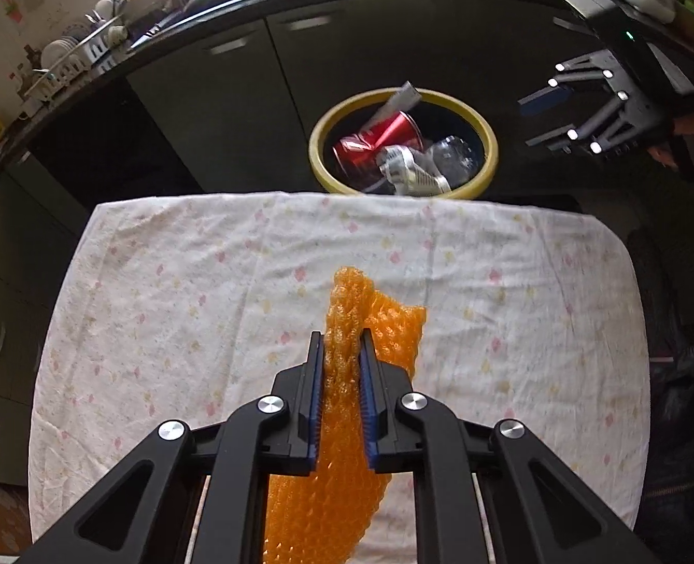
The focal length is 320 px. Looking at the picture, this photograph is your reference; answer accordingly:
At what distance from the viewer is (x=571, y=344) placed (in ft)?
0.603

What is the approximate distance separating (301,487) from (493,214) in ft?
0.766

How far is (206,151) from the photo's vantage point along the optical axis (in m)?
0.825

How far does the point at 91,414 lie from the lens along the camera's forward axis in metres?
0.211

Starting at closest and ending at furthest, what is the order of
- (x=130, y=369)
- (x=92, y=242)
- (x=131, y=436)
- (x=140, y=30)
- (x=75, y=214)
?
(x=131, y=436) → (x=130, y=369) → (x=92, y=242) → (x=140, y=30) → (x=75, y=214)

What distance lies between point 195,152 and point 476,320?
917 millimetres

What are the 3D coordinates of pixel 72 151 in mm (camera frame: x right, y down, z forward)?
(-930, -431, 709)

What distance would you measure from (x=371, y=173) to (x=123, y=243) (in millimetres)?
304

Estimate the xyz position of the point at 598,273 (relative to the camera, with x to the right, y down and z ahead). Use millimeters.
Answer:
(206, -4, 201)

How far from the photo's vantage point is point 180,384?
8.50 inches

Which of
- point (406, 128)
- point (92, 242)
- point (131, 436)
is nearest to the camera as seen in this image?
point (131, 436)

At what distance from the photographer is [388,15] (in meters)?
0.483

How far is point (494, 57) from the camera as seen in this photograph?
55.1cm

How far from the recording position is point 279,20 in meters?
0.489

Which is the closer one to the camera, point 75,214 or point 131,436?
point 131,436

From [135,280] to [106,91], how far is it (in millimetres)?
729

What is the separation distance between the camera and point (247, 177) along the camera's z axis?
943mm

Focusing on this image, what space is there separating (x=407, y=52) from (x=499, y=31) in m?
0.228

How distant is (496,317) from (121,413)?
12.29 inches

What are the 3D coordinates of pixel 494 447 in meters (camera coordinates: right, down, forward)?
(0.035, 0.040, 0.063)

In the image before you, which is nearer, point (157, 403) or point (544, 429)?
point (544, 429)

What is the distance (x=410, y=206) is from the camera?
0.830 ft

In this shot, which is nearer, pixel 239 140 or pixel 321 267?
pixel 321 267
